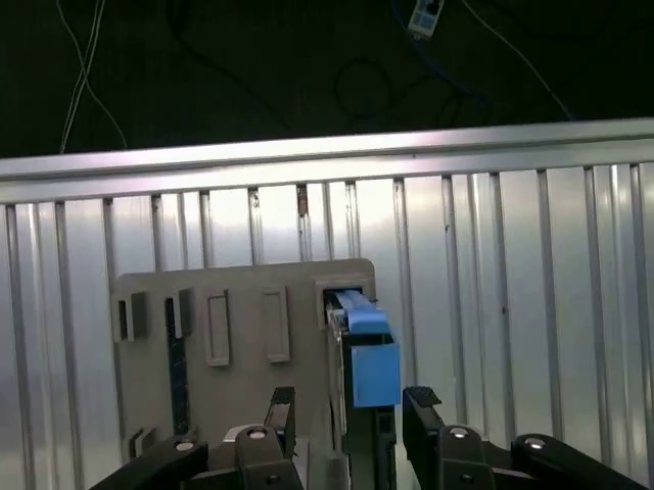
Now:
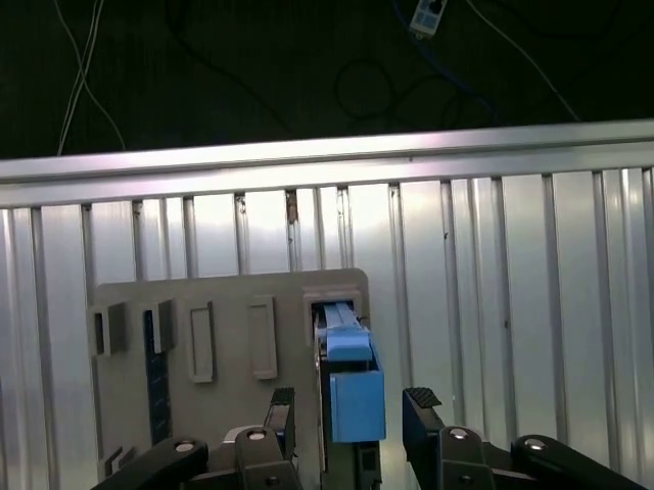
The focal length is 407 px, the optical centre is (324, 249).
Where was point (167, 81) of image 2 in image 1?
[168, 80]
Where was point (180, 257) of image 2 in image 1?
[197, 249]
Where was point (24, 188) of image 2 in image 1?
[47, 183]
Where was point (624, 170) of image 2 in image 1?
[614, 167]
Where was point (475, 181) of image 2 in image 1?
[474, 176]
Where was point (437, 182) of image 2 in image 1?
[439, 177]
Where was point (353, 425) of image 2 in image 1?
[371, 391]
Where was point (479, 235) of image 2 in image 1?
[479, 227]
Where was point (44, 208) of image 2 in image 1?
[68, 203]
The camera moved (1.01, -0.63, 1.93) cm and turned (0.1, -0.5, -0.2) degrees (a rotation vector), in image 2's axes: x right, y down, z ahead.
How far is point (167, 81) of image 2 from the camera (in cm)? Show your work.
Match in image 1: (168, 80)
Lens distortion: small
Without the rotation = (168, 80) rotated by (-0.1, 0.5, 0.2) degrees = (173, 81)
Disparity in x = 173 - 167 = 6 px, too small to triangulate
Estimated depth ≈ 114.7 cm
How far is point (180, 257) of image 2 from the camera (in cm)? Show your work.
Match in image 1: (197, 249)
Lens distortion: small
Without the rotation = (197, 249) rotated by (-0.1, 0.5, 0.2) degrees = (201, 249)
Disparity in x = 201 - 180 = 21 px
Pixels from centre = 201 - 324 = -123 px
Depth = (focal length × move right - pixels from centre × move ahead) / disparity = (407 × 1.01 - (-123) × 1.93) / 21 = (411.07 - (-237.39)) / 21 = 648.46 / 21 = 30.9 cm
